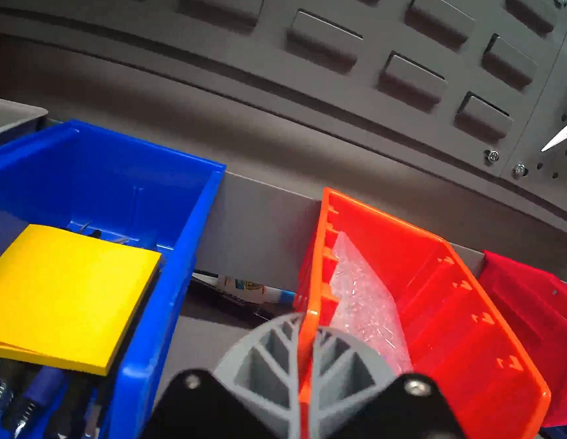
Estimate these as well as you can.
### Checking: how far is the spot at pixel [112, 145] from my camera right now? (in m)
about 0.203 metres

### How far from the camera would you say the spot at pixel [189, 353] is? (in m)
about 0.265 metres

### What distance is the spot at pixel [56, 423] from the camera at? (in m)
about 0.092 metres

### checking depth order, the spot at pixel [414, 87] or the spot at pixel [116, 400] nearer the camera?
the spot at pixel [116, 400]

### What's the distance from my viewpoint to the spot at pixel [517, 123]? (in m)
about 0.249 metres

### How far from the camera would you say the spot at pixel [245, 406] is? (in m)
about 0.071 metres

